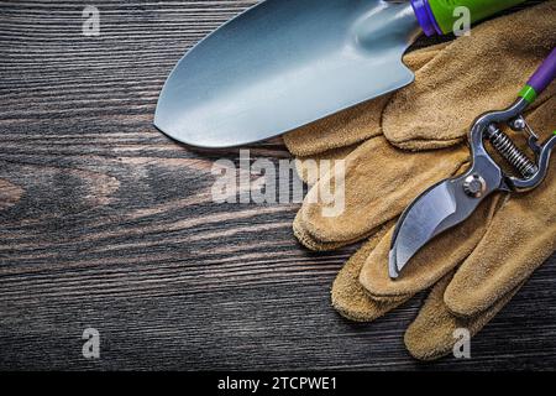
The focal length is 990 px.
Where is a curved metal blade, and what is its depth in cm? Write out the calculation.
Position in the image: (429, 219)
Endpoints: (389, 259), (466, 176)
Span in pixels = √((466 − 389)² + (259 − 176)²) = 113 px
True span ≈ 5.3 cm
Distance = focal length × true span / span in pixels = 990 × 5.3 / 113 = 46.4 cm
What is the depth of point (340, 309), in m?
0.483
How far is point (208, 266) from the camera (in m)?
0.490
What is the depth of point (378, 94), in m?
0.475
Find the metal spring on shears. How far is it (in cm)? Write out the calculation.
Position in the image: (512, 152)
Endpoints: (488, 129), (533, 173)
Span in pixels = √((533 − 488)² + (173 − 129)²) = 63 px
True span ≈ 2.9 cm
Distance = focal length × true span / span in pixels = 990 × 2.9 / 63 = 45.6 cm
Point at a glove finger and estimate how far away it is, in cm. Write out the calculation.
Position in the image: (372, 189)
Endpoints: (300, 225), (463, 146)
Span in pixels = √((463 − 300)² + (225 − 146)²) = 181 px
True span ≈ 8.8 cm
Distance = focal length × true span / span in pixels = 990 × 8.8 / 181 = 48.1 cm
